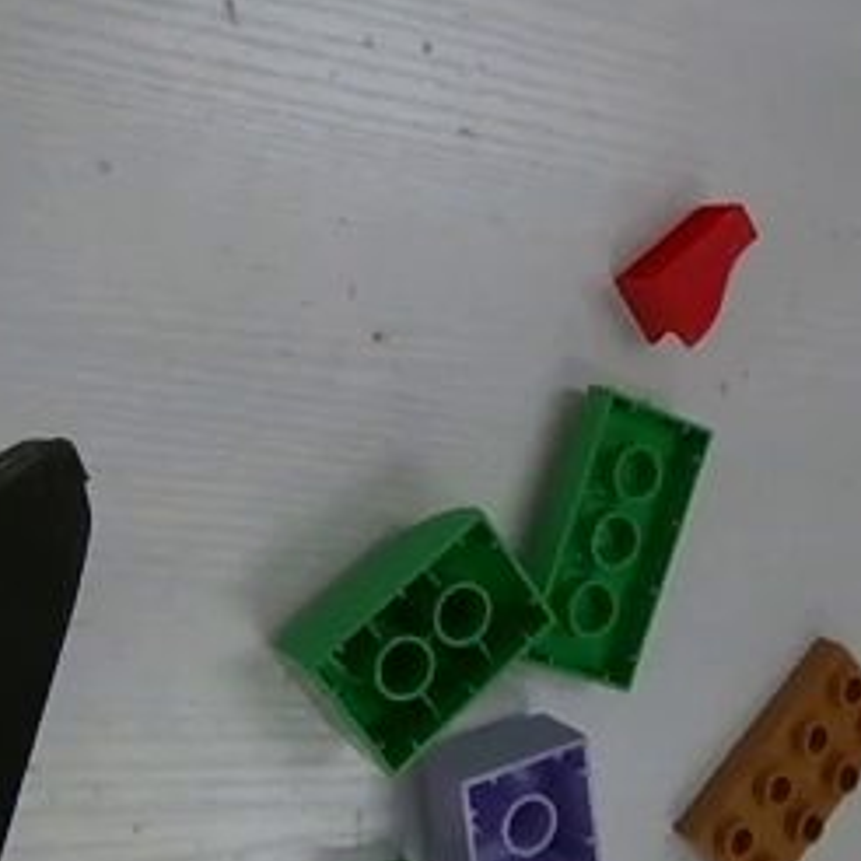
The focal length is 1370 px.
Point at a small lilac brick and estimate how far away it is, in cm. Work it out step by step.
Location: (505, 789)
Opposite edges: (430, 833), (589, 793)
Size in pixels = √((589 - 430)² + (833 - 793)²) = 164 px
Physical size ≈ 3.5 cm
Depth = focal length · physical size / size in pixels = 1370 · 3.5 / 164 = 29.2 cm
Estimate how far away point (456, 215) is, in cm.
29.8
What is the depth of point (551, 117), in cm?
30.9
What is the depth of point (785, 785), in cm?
34.2
